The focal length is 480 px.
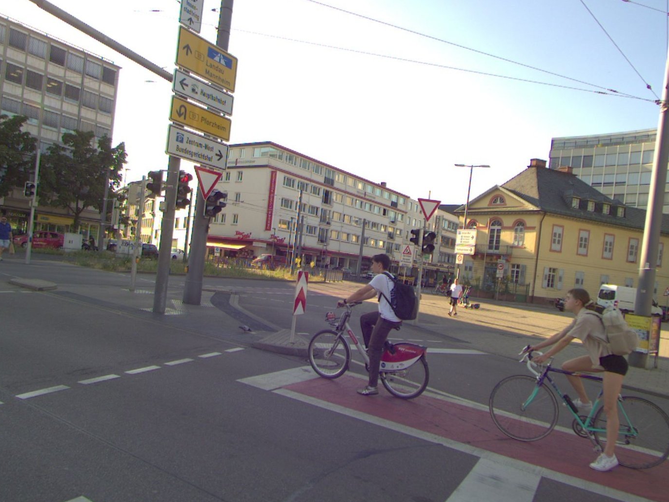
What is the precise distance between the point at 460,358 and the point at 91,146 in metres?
45.8

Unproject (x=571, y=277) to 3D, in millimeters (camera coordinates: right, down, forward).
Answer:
(24177, 2613, 50029)

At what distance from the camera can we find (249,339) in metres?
9.02

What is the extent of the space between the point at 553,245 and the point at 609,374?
4838 cm

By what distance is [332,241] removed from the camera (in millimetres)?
75305

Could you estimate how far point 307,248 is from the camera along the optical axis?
67702 mm

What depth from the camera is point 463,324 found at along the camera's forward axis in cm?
1928

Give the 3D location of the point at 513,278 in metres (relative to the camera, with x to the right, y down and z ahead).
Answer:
(18.51, 2.78, 50.70)

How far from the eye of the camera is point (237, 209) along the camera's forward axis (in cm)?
6499

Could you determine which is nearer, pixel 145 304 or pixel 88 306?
pixel 88 306

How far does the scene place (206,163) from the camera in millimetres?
11468

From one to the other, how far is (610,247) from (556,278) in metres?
7.66

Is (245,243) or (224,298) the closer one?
(224,298)

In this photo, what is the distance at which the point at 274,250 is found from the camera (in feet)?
212

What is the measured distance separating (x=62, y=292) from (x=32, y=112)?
42554 mm

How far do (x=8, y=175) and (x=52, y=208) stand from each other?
26.1ft

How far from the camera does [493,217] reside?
2059 inches

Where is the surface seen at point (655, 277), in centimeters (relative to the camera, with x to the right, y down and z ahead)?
(798, 64, 1229)

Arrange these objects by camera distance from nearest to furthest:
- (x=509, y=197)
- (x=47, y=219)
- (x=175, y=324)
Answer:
(x=175, y=324) < (x=47, y=219) < (x=509, y=197)

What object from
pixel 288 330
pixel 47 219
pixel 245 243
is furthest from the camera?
pixel 245 243

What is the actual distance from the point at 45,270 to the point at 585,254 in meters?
49.3

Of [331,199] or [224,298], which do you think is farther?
[331,199]

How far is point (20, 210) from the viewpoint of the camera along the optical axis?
43.8 metres
